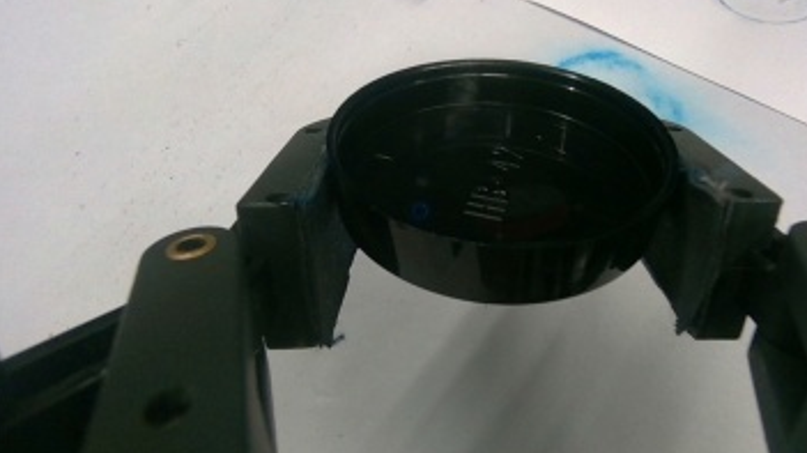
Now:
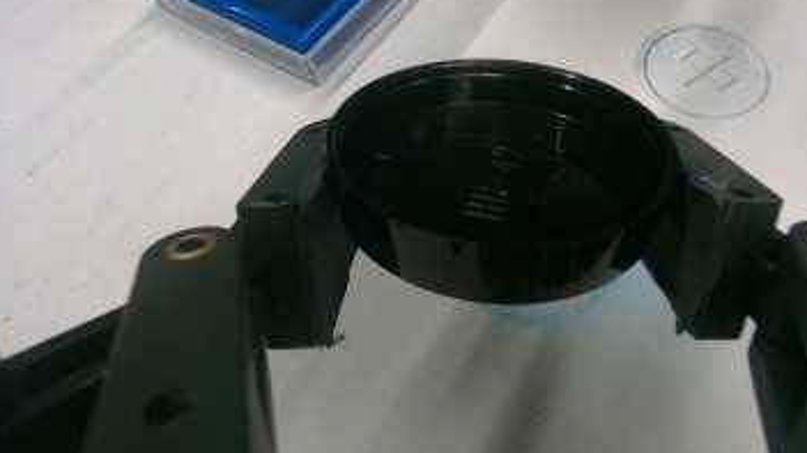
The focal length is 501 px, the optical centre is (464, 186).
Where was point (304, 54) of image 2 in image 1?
out of view
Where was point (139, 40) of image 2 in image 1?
out of view
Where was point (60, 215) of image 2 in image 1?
[203, 75]
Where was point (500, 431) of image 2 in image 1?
hidden
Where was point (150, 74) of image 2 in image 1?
out of view
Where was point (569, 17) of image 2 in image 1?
out of view
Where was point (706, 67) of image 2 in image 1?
out of view
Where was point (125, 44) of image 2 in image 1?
out of view
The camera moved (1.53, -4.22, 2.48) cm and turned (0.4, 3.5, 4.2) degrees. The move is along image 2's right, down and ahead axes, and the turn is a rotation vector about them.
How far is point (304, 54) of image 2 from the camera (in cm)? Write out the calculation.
In image 1: out of view, so can't triangulate
Depth ≈ 16.6 cm
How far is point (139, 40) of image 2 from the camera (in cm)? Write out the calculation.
In image 1: out of view, so can't triangulate
Depth ≈ 19.5 cm
